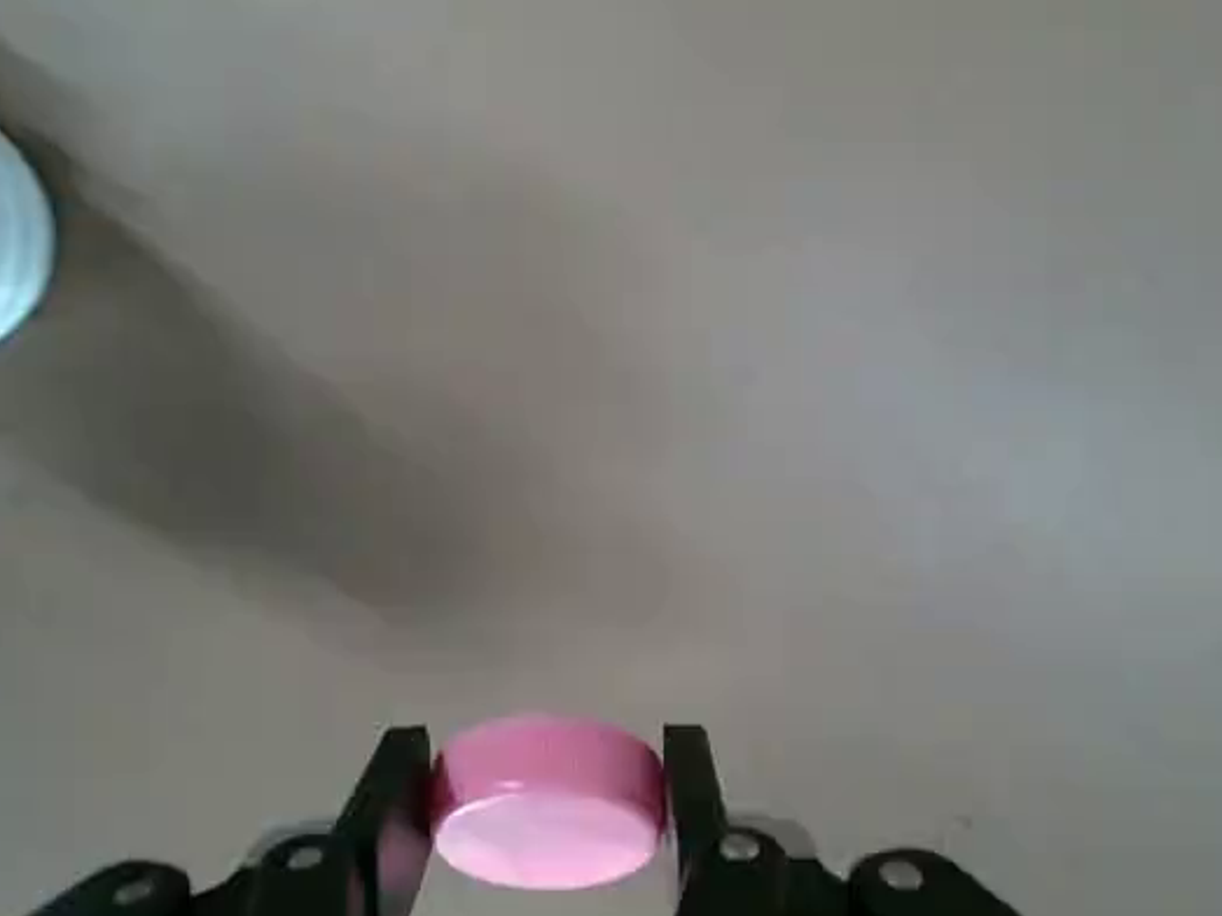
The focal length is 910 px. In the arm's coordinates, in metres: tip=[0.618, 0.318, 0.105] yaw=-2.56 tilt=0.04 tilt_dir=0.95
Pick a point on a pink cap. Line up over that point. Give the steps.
Pink cap: pixel (550, 800)
Where the gripper would land: (551, 762)
Offset right in the picture ≈ 0.002 m
Offset up in the picture ≈ 0.003 m
Picture right, in the arm's axes = (cos(yaw), sin(yaw)) = (cos(-2.56), sin(-2.56)) = (-0.836, -0.549)
Picture up, in the arm's axes = (-sin(yaw), cos(yaw)) = (0.549, -0.836)
Move = offset right · picture right + offset up · picture up = 0.002 · (-0.836, -0.549) + 0.003 · (0.549, -0.836) = (0.000, -0.004) m
Goal = tip + move = (0.618, 0.318) + (0.000, -0.004) = (0.618, 0.314) m
Length of the move = √(0.000² + (-0.004)²) = 0.004 m
Lined up already (within 0.02 m)? 0.004 < 0.02, so yes
